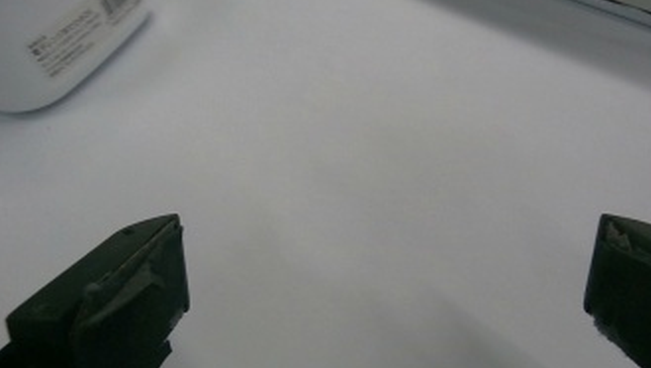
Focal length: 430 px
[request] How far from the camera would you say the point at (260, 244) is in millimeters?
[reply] About 152 mm.
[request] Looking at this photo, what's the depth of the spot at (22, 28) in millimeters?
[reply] 187 mm, roughly.
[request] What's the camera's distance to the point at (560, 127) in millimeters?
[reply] 169 mm.
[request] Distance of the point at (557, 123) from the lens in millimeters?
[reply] Around 170 mm.
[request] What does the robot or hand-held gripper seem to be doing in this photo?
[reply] The open gripper is hovering over a mostly bare white surface, with nothing held.
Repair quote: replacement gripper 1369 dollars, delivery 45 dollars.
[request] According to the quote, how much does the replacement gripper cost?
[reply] 1369 dollars
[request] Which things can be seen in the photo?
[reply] Two dark gripper fingers, a white labelled object, a partial object at top right, a white surface
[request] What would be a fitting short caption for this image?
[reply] Open gripper above a white surface
